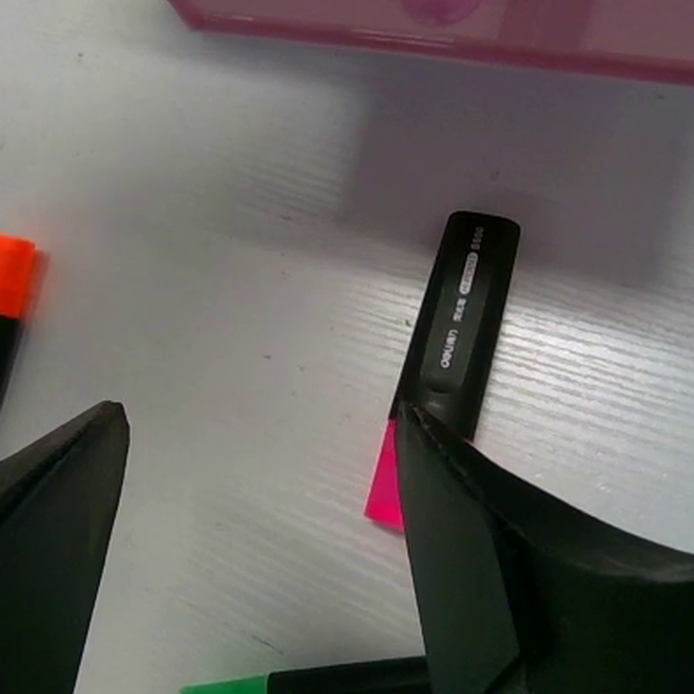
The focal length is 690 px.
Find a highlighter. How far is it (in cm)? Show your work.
Pixel: (447, 369)
Edges: (406, 362), (486, 383)
Apparent span = √((486 - 406)² + (383 - 362)²) = 83 px
True span ≈ 2.6 cm
Depth = focal length · true span / apparent span = 690 · 2.6 / 83 = 21.6 cm
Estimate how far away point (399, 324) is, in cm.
23.6
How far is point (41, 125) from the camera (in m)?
0.301
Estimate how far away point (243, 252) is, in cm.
25.9
